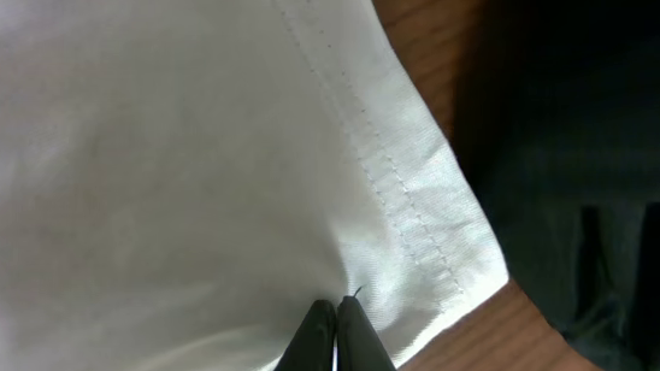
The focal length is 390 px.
Judging by depth only, is the black garment seen at (605,152) nearer to the viewer than point (567,295)?
Options: Yes | No
Yes
Let me know the depth of the stitched hem seen at (411,212).
Options: 6.0 cm | 9.6 cm
9.6 cm
Is point (10,260) nearer the camera than point (570,208), or is it the reverse?
Options: point (10,260) | point (570,208)
point (10,260)
